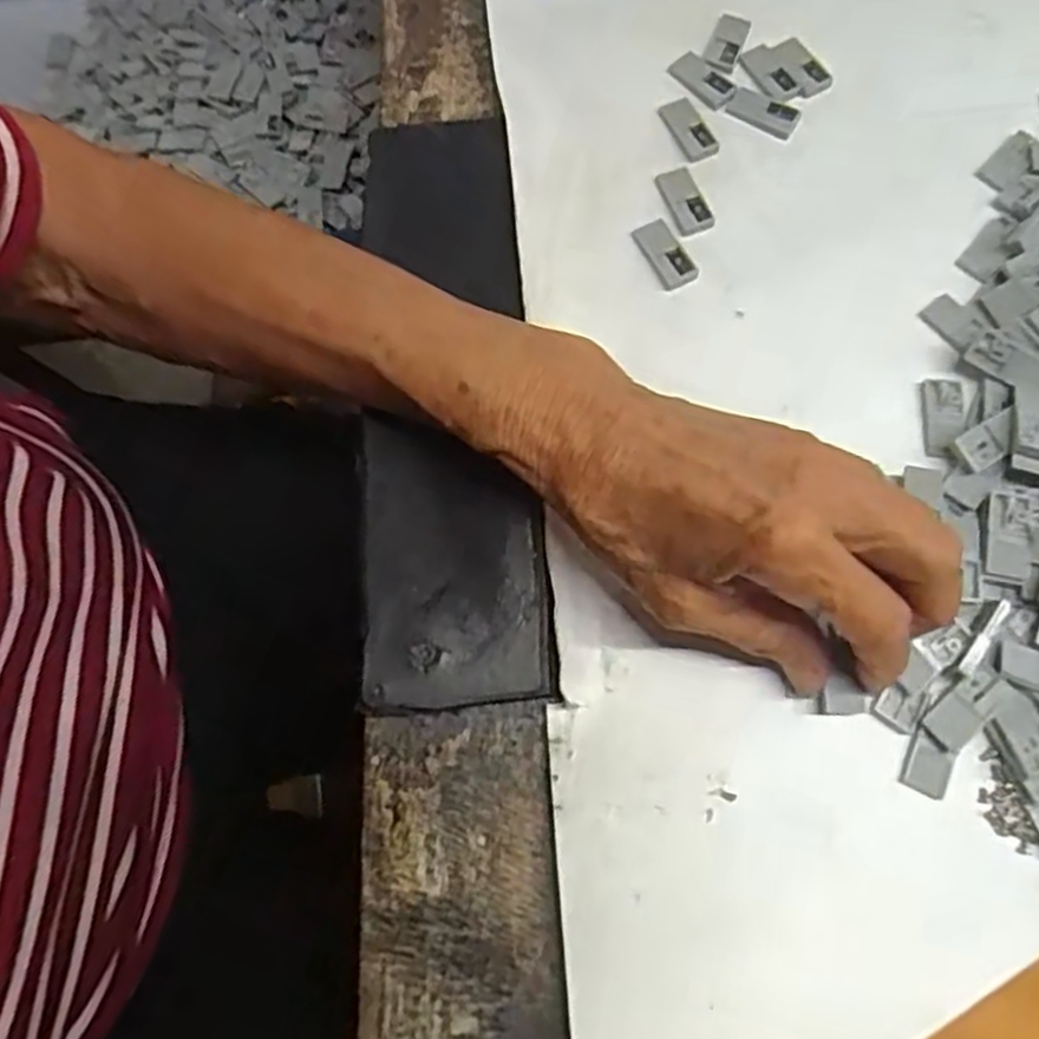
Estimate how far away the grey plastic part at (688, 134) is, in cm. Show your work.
Endpoints: (670, 102), (706, 158)
Real size ≈ 2.7 cm
Size in the image = sqrt((706 - 670)^2 + (158 - 102)^2) = 67 px
Focal length ≈ 850 px
Depth = focal length * real size / size in the image = 850 * 2.7 / 67 = 34.3 cm
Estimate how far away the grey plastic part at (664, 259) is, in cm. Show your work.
Endpoints: (646, 224), (684, 286)
Real size ≈ 2.7 cm
Size in the image = sqrt((684 - 646)^2 + (286 - 224)^2) = 73 px
Depth = focal length * real size / size in the image = 850 * 2.7 / 73 = 31.4 cm
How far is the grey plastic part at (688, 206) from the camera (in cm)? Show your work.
Endpoints: (669, 171), (700, 233)
Real size ≈ 2.7 cm
Size in the image = sqrt((700 - 669)^2 + (233 - 171)^2) = 69 px
Depth = focal length * real size / size in the image = 850 * 2.7 / 69 = 33.3 cm
